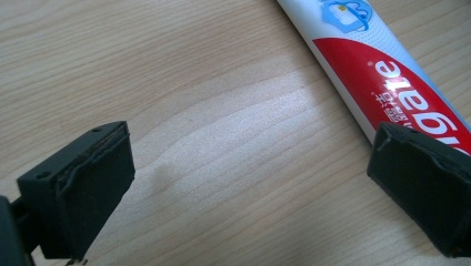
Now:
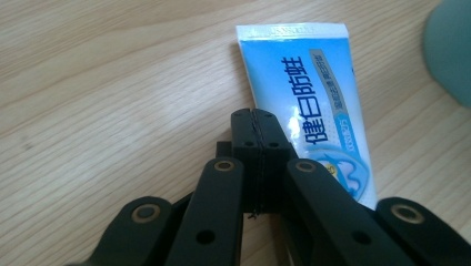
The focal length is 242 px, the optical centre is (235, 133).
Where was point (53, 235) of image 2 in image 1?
[183, 43]
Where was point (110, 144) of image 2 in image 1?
[224, 0]
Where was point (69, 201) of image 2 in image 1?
[195, 26]
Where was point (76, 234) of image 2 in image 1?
[197, 45]
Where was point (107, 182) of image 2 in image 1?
[220, 19]
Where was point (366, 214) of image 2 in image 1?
on the gripper
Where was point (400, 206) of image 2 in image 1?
on the gripper
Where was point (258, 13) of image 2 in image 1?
out of view
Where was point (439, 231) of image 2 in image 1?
on the gripper
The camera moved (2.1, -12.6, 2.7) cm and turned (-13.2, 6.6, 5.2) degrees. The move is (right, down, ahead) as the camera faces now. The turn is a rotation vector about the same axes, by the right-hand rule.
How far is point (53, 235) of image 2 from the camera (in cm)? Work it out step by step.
In image 1: (183, 43)
Lens distortion: small
Corrected for the turn = (183, 43) rotated by (13.2, -6.6, -5.2) degrees = (132, -25)
Shift in y = -25 - 235 = -260 px
Pixels from centre = -25 - 133 = -158 px
Depth = (focal length * move down - pixels from centre * move ahead) / shift = (242 * (-12.6) - (-158) * 2.7) / (-260) = (-3049.2 - (-426.6)) / (-260) = -2622.6 / (-260) = 10.1 cm
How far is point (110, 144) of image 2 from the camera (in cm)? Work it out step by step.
In image 1: (224, 0)
Lens distortion: small
Corrected for the turn = (224, 0) rotated by (13.2, -6.6, -5.2) degrees = (174, -85)
Shift in y = -85 - 144 = -229 px
Pixels from centre = -85 - 133 = -218 px
Depth = (focal length * move down - pixels from centre * move ahead) / shift = (242 * (-12.6) - (-218) * 2.7) / (-229) = (-3049.2 - (-588.6)) / (-229) = -2460.6 / (-229) = 10.7 cm
